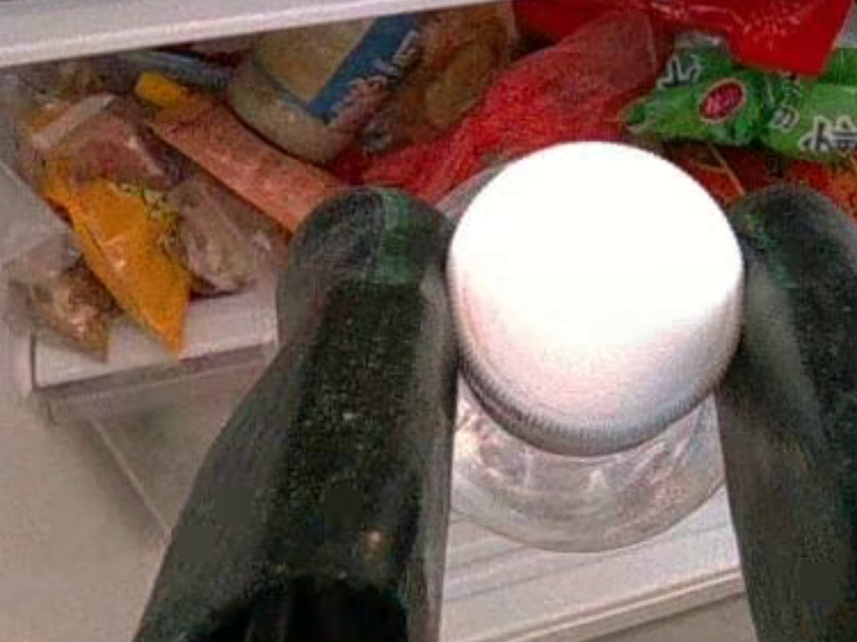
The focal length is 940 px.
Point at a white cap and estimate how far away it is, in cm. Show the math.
Position in the image: (595, 263)
Opposite edges: (562, 147), (636, 442)
Span in the image = √((636 - 562)² + (442 - 147)²) = 304 px
Actual span ≈ 2.8 cm
Depth = focal length × actual span / span in the image = 940 × 2.8 / 304 = 8.7 cm
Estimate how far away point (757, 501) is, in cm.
8.2
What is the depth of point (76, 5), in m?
0.364
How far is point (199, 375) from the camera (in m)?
0.537
